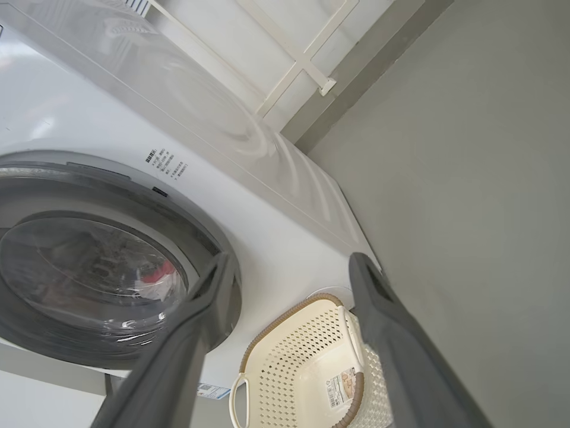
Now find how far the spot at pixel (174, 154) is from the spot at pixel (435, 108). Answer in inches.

28.8 in.

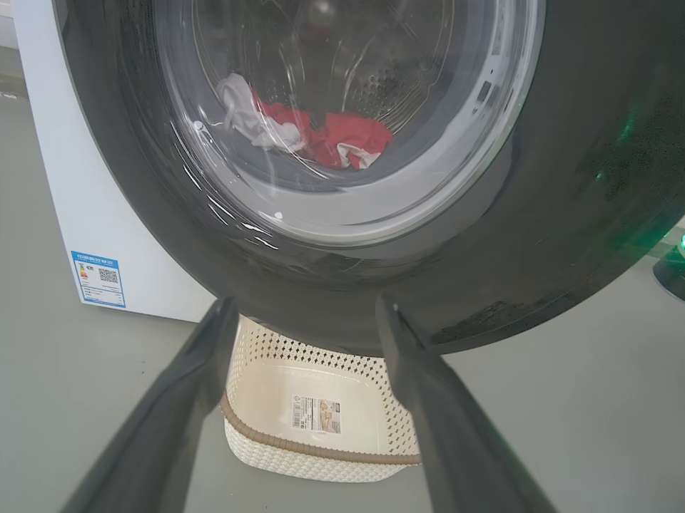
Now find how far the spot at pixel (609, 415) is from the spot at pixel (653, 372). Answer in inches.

11.5 in.

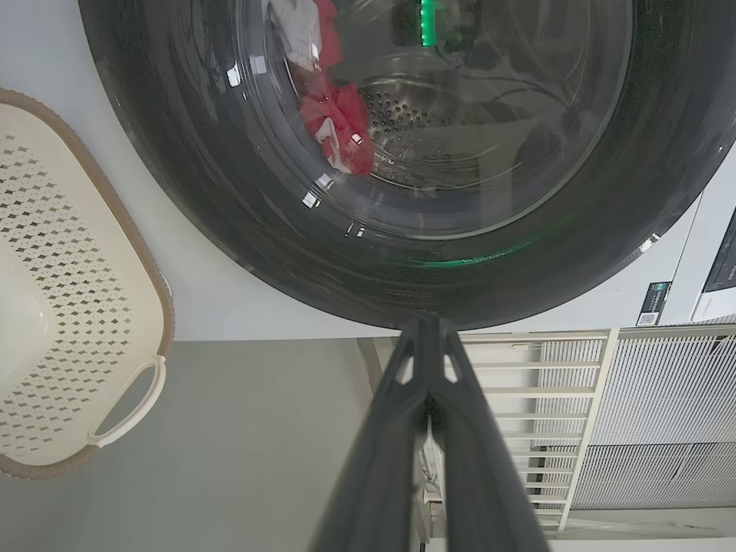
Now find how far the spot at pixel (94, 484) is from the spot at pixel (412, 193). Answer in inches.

22.0 in.

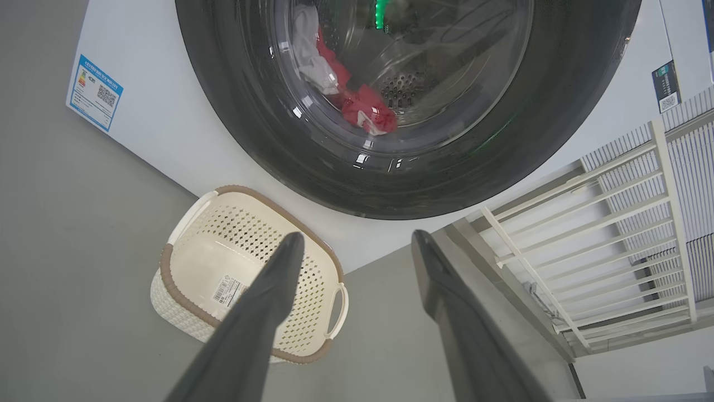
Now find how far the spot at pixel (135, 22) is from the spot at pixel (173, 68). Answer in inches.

2.6 in.

